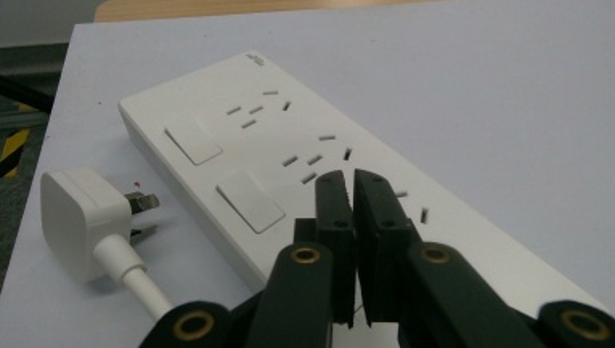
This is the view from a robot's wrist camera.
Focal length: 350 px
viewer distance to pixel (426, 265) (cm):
6.7
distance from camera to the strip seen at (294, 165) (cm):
15.5
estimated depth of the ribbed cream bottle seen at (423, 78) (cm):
Not in this picture
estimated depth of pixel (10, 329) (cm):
12.7
